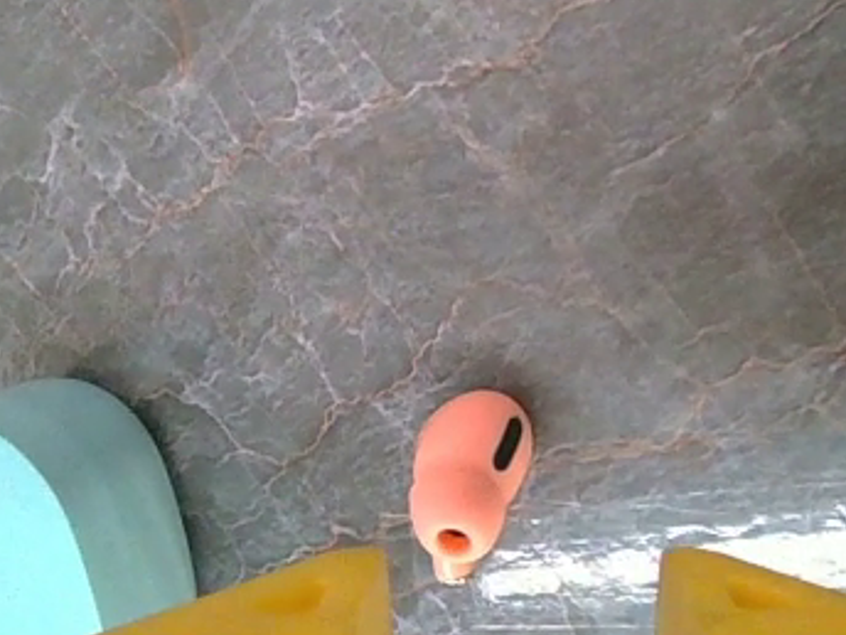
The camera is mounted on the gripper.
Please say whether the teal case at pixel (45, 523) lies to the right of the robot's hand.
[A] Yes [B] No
B
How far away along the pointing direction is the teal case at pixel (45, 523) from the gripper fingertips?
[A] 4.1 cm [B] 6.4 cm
A
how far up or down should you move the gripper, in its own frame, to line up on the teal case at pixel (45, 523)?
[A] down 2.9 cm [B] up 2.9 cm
A
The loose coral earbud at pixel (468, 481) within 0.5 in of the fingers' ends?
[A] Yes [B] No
B
